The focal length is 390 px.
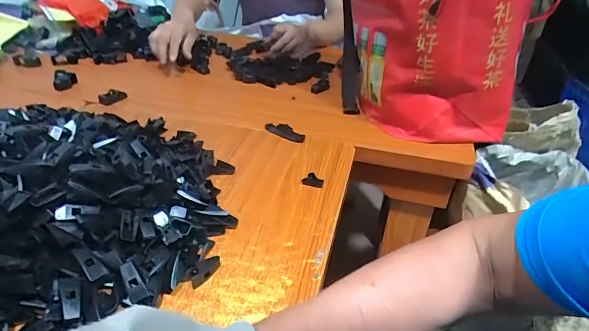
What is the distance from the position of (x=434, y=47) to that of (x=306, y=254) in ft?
1.271

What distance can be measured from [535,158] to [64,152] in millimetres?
885

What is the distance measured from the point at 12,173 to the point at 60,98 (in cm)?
39.2

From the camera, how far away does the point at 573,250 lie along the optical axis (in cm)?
24.6

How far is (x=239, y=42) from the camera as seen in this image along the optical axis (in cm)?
106.7

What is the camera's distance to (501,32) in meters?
0.596

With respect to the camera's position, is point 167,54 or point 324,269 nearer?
point 324,269

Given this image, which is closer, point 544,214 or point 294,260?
point 544,214

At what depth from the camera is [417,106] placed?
665mm

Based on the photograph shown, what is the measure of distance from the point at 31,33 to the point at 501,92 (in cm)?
104.2

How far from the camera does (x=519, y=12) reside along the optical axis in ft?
2.005

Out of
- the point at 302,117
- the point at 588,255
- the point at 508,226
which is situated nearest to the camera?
the point at 588,255

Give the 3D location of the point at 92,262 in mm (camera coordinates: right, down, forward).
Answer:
(-202, 98, 402)

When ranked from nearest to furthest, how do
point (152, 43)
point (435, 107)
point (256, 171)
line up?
point (256, 171), point (435, 107), point (152, 43)

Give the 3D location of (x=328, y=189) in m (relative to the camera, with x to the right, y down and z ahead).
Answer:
(0.049, 0.035, 0.566)

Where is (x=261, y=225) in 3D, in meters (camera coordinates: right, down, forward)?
(-0.042, 0.077, 0.499)

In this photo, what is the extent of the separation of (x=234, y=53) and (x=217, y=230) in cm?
62.2

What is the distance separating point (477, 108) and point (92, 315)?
628 millimetres

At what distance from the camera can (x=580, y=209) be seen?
252mm

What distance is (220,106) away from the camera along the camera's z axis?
0.763 meters

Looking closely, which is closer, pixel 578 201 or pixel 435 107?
pixel 578 201

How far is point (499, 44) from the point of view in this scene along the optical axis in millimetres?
605

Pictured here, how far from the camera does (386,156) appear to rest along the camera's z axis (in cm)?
67.1
